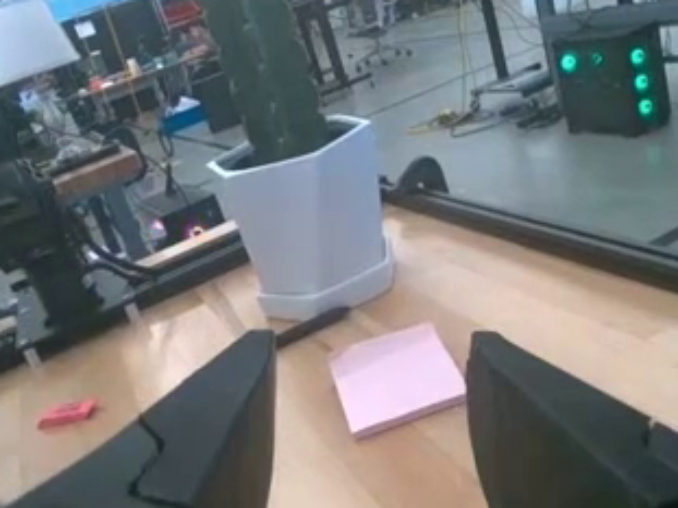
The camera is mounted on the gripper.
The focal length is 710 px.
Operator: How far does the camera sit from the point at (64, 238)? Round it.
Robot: Its depth is about 68cm.
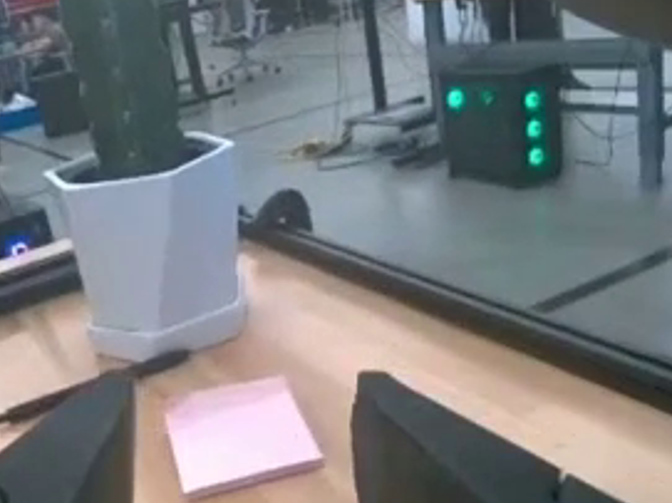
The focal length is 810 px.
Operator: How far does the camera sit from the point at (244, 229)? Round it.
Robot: Its depth is about 80cm.
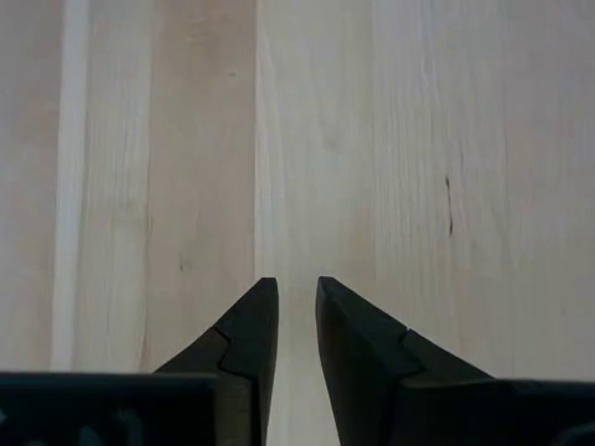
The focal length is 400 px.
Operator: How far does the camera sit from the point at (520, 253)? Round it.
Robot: Its depth is about 16cm.
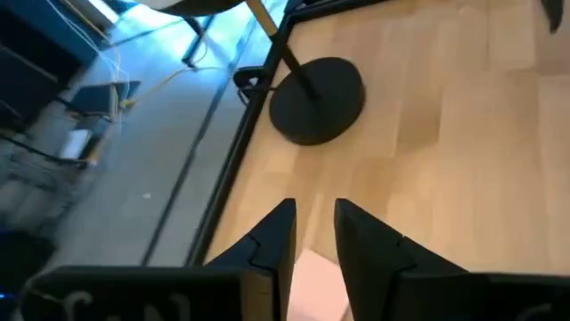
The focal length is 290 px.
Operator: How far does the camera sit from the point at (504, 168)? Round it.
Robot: Its depth is about 31cm.
